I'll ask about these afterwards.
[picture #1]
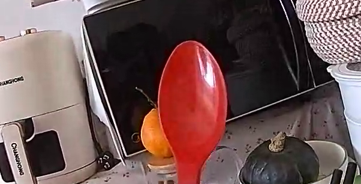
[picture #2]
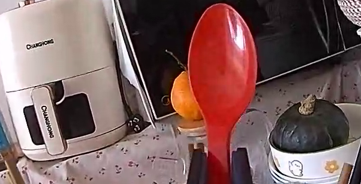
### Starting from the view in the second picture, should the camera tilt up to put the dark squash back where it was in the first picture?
Yes

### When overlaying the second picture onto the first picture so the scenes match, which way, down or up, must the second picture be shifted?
Down

